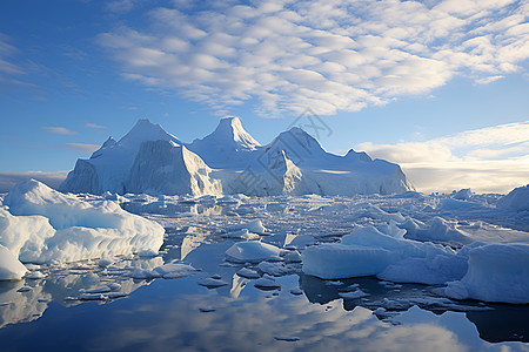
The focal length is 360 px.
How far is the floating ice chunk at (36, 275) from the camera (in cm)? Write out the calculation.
Edge pixels: (25, 275), (46, 275)
Actual span ≈ 31.6 cm
Span in the image = 46 - 25 = 21 px
Distance = focal length · actual span / span in the image = 360 · 31.6 / 21 = 541.7 cm
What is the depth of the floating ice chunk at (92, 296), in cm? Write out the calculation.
Edge pixels: (77, 297), (108, 297)
Actual span ≈ 39.4 cm
Span in the image = 108 - 77 = 31 px
Distance = focal length · actual span / span in the image = 360 · 39.4 / 31 = 457.5 cm
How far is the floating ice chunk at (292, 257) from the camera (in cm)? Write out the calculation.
Edge pixels: (283, 257), (301, 256)
Actual span ≈ 34.8 cm
Span in the image = √((301 - 283)² + (257 - 256)²) = 18 px
Distance = focal length · actual span / span in the image = 360 · 34.8 / 18 = 696.0 cm
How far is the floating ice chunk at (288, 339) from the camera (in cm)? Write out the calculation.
Edge pixels: (274, 339), (299, 339)
Actual span ≈ 24.4 cm
Span in the image = 299 - 274 = 25 px
Distance = focal length · actual span / span in the image = 360 · 24.4 / 25 = 351.4 cm
